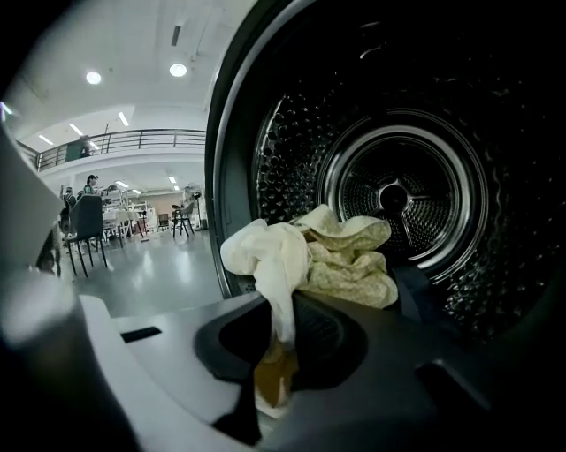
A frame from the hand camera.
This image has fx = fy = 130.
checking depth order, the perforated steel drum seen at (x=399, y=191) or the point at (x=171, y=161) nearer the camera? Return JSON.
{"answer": "perforated steel drum seen at (x=399, y=191)"}
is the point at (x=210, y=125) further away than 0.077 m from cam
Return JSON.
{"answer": true}
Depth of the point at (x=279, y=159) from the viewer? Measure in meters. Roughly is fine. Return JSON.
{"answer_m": 0.4}
